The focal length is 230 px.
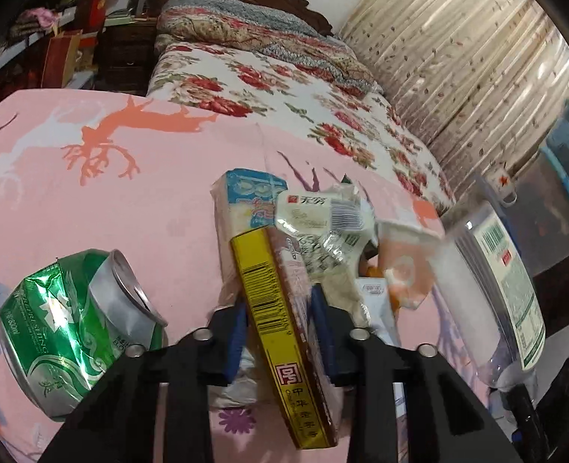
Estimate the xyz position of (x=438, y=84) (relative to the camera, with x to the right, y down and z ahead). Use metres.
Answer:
(1.031, -0.990, 1.039)

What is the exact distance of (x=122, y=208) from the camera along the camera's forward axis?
0.524 ft

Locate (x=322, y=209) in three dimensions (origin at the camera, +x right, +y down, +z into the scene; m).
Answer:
(0.031, -0.018, 0.186)

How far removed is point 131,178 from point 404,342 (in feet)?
1.145

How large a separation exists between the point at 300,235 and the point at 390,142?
1.019 meters

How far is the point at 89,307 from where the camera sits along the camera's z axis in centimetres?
7.4

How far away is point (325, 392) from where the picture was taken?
90mm

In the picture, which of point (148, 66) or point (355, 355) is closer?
point (355, 355)

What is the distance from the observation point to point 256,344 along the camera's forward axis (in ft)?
0.354

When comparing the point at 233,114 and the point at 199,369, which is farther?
the point at 233,114

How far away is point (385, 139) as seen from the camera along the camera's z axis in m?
0.947

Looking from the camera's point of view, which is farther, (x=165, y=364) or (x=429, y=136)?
(x=429, y=136)

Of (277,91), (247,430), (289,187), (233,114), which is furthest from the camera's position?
(277,91)

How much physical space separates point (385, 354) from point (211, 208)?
18.7 centimetres

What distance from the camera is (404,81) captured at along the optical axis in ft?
4.112

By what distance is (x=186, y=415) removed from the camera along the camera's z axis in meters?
0.042

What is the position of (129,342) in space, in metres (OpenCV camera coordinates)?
(-0.071, 0.051, 0.079)

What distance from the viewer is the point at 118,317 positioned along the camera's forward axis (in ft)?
0.257

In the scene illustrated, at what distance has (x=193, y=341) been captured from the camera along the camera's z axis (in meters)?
0.073

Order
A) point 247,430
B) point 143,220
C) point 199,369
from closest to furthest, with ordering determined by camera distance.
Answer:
point 199,369 → point 247,430 → point 143,220

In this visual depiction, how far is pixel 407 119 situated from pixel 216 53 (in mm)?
1318

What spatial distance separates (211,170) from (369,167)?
52.9cm

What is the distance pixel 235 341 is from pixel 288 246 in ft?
0.215
